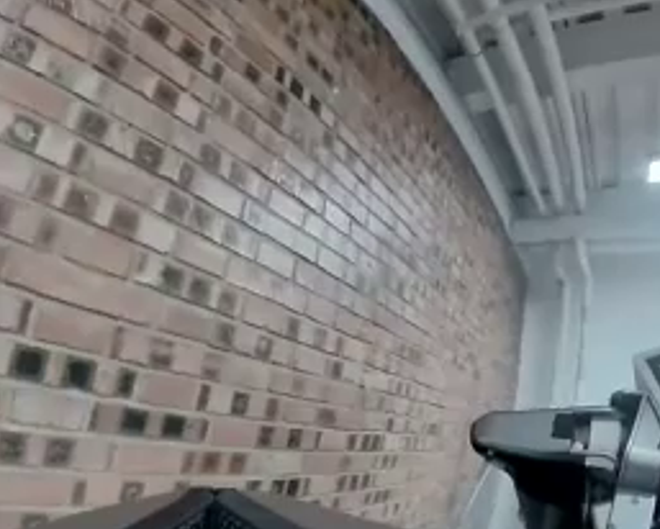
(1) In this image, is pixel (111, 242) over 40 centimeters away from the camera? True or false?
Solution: True
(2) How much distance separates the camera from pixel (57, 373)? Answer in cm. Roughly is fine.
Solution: Pixel (57, 373) sits about 42 centimeters away.
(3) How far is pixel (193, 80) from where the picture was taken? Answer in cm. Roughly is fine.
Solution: Looks like 66 centimeters.
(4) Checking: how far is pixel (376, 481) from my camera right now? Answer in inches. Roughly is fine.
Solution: Roughly 45 inches from the viewpoint.
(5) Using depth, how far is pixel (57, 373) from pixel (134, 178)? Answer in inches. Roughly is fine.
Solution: It's about 13 inches.
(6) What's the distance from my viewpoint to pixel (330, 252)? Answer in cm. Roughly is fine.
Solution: I'd say 97 centimeters.
